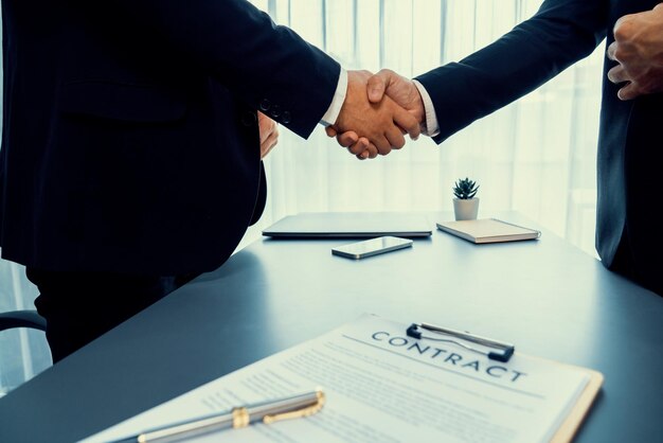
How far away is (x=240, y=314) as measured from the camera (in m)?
0.53

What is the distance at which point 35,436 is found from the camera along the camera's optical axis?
1.00 feet

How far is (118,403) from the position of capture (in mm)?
345

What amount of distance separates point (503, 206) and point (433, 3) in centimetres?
87

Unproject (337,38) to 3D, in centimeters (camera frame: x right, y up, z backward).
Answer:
(2, 76, -205)

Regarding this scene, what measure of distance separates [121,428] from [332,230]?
707 mm

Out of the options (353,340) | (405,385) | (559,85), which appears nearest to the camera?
(405,385)

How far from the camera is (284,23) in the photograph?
2.09 metres

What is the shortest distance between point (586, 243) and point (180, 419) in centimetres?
210

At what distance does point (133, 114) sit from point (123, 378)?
0.46 m

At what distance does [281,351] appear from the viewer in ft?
1.37

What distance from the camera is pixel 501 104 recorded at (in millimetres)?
1198

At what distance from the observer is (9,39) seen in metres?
0.81

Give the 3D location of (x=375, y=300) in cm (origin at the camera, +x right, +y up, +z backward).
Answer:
(5, -9, -57)

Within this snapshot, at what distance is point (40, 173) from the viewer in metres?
0.75

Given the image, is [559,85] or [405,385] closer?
[405,385]

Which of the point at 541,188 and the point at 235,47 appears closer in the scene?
the point at 235,47

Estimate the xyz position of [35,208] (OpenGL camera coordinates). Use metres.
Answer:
(-0.45, 0.02, -0.75)

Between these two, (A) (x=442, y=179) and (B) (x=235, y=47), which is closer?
(B) (x=235, y=47)

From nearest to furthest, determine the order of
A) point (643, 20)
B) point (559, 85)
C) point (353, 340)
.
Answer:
1. point (353, 340)
2. point (643, 20)
3. point (559, 85)

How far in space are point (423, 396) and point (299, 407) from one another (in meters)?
0.08

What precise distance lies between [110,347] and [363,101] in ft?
2.53

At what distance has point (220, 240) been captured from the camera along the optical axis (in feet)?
2.59
